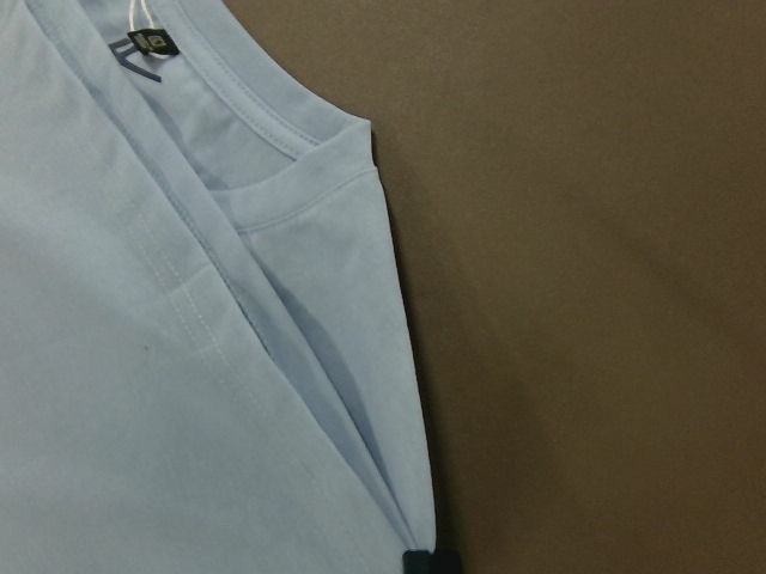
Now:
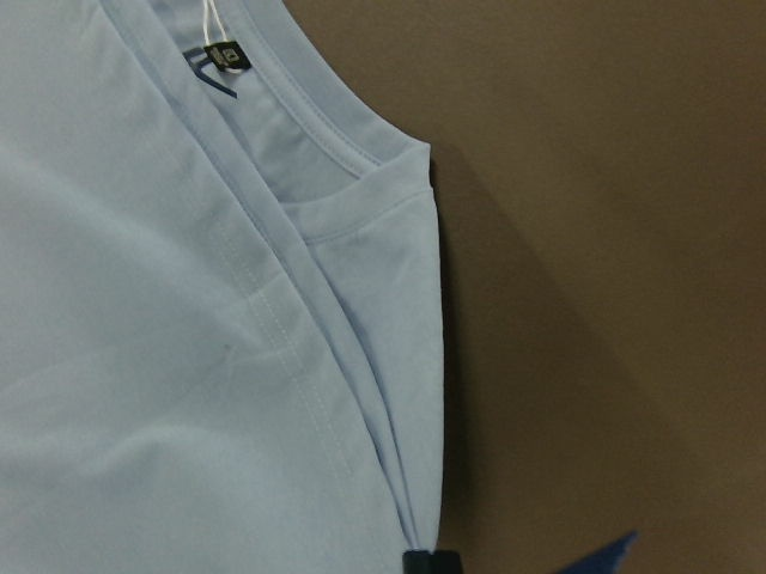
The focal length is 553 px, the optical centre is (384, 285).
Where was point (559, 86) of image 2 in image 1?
[692, 210]
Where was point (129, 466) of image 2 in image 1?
out of view
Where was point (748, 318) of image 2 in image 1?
out of view
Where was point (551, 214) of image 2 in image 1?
[700, 368]
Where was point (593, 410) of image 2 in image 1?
out of view
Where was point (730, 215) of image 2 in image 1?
out of view
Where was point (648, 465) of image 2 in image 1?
out of view
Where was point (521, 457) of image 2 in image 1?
out of view
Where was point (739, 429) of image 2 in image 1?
out of view
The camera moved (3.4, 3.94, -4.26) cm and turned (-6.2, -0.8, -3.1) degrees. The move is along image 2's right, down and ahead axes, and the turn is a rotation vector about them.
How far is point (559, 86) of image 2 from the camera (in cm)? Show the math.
Same point in image 1: (692, 210)
Lens distortion: small
With the camera's turn undone = (692, 210) rotated by (6.2, 0.8, 3.1) degrees = (714, 165)
Shift in x = 714 - 559 = 155 px
Pixels from centre = 714 - 384 = 330 px
Depth = (focal length * move right - pixels from centre * move ahead) / shift = (553 * 3.4 - 330 * (-4.26)) / 155 = (1880.2 - (-1405.8)) / 155 = 3286 / 155 = 21.2 cm
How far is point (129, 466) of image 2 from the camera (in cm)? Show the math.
Same point in image 1: out of view, so can't triangulate
Depth by eye ~ 23.8 cm
